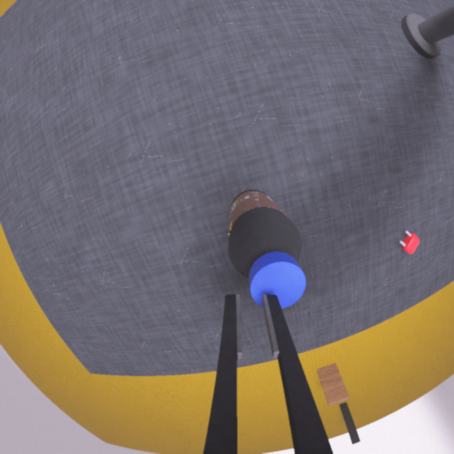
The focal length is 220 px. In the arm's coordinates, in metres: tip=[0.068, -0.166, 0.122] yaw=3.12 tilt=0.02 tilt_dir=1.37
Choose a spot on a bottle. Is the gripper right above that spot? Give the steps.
Bottle: pixel (262, 239)
Going straight down, the gripper lands at: (247, 268)
Offset right in the image ~ 0.009 m
Offset up in the image ~ 0.018 m
Image right, in the arm's axes = (cos(yaw), sin(yaw)) = (cos(3.12), sin(3.12)) = (-1.000, 0.022)
Image up, in the arm's axes = (-sin(yaw), cos(yaw)) = (-0.022, -1.000)
Move = offset right * image right + offset up * image up = 0.009 * (-1.000, 0.022) + 0.018 * (-0.022, -1.000) = (-0.009, -0.018) m
Target = tip + move = (0.068, -0.166) + (-0.009, -0.018) = (0.059, -0.184) m
Distance to move = sqrt((-0.009)**2 + (-0.018)**2) = 0.02012 m
Lined up (within 0.02 m)? 0.02012 >= 0.02, so no
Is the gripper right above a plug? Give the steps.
Plug: pixel (409, 242)
Going straight down, the gripper lands at: (247, 268)
Offset right in the image ~ 0.278 m
Offset up in the image ~ -0.036 m (measured parallel to the ground, though from here the point appears above the landing spot)
Image right, in the arm's axes = (cos(yaw), sin(yaw)) = (cos(3.12), sin(3.12)) = (-1.000, 0.022)
Image up, in the arm's axes = (-sin(yaw), cos(yaw)) = (-0.022, -1.000)
Move = offset right * image right + offset up * image up = 0.278 * (-1.000, 0.022) + (-0.036) * (-0.022, -1.000) = (-0.277, 0.042) m
Target = tip + move = (0.068, -0.166) + (-0.277, 0.042) = (-0.209, -0.124) m
Distance to move = sqrt((-0.277)**2 + 0.042**2) = 0.280 m
Lined up (within 0.02 m)? 0.280 >= 0.02, so no
